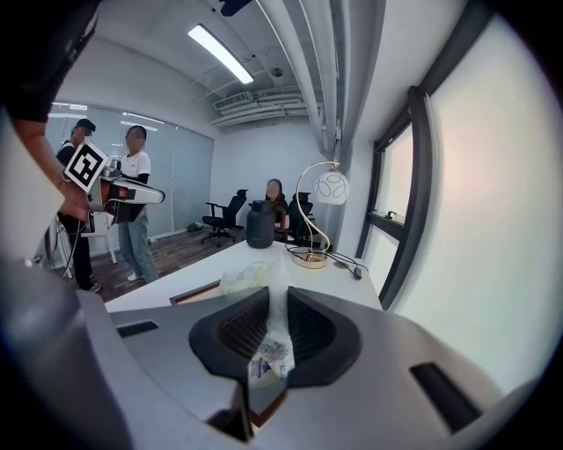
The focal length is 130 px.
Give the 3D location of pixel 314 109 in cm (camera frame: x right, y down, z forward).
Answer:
(34.6, -123.1, 115.7)

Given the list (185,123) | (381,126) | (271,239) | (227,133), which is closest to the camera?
(271,239)

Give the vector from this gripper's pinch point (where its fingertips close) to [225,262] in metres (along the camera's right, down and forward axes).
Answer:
(-0.200, 0.090, 0.349)

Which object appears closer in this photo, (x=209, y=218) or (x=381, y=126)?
(x=381, y=126)

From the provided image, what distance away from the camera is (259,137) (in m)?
2.765

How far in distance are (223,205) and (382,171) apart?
11.172 ft

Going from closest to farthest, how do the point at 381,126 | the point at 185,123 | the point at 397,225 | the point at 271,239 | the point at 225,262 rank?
the point at 225,262 < the point at 271,239 < the point at 397,225 < the point at 381,126 < the point at 185,123

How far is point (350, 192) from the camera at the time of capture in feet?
4.711

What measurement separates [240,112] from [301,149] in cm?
158.7

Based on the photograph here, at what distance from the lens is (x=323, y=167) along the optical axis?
2471mm

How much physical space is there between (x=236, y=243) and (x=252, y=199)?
111.8 centimetres

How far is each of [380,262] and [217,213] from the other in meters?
3.682

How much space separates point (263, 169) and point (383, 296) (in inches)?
117.10

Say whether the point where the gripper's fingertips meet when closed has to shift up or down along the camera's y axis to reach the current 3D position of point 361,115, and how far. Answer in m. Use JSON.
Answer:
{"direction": "up", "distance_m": 0.954}

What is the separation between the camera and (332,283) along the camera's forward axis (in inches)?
15.64

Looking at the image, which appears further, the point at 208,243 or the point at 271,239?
the point at 208,243

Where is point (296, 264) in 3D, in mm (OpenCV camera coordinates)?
(57, 160, 509)

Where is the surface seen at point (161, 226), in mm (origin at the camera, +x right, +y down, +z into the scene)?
(-2525, 60, 2221)

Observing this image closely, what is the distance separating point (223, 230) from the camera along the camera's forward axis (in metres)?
2.804

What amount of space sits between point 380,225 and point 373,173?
25.30 inches

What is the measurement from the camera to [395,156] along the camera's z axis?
2.956ft

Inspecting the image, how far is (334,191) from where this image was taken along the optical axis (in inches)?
16.93

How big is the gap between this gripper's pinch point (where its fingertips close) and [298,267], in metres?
0.399

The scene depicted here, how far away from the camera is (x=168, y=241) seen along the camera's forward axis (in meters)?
2.148

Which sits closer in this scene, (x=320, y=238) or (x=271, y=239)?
(x=271, y=239)

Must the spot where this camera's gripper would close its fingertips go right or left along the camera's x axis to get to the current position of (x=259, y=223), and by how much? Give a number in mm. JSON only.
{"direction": "left", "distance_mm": 96}

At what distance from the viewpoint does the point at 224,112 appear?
93.62 inches
